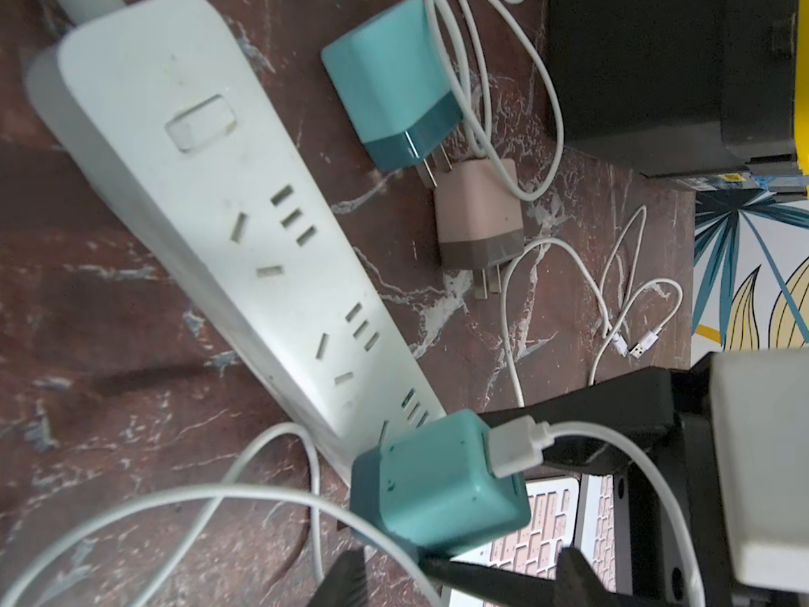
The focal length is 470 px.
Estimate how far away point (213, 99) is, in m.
0.115
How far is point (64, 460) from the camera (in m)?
0.116
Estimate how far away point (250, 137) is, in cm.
12.3
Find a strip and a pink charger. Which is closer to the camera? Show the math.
Strip: pixel (196, 176), depth: about 11.3 cm
Pink charger: pixel (479, 220), depth: about 20.6 cm
Compare the depths: 11.3 < 20.6
Answer: strip
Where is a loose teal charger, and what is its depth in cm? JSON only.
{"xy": [391, 81], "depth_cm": 16.1}
